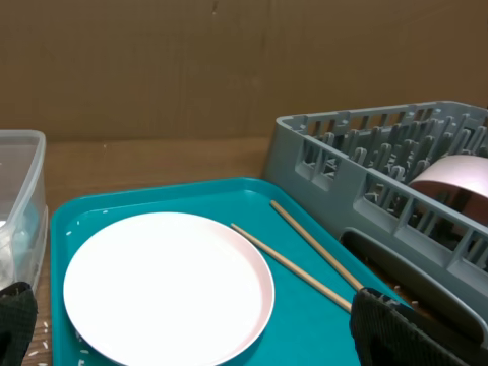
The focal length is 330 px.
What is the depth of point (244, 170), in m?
0.547
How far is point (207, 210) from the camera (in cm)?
43.0
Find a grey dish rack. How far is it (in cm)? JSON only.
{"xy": [347, 141], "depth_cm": 55.7}
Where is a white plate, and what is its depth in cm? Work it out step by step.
Pixel: (168, 285)
Edges: (64, 289), (273, 289)
Size in the image = 273 − 64 = 209 px
True size ≈ 18.3 cm
Distance from the camera = focal length × true size / size in the image = 330 × 18.3 / 209 = 28.9 cm
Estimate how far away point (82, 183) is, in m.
0.467
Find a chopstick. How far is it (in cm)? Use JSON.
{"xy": [277, 255], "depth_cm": 35.9}
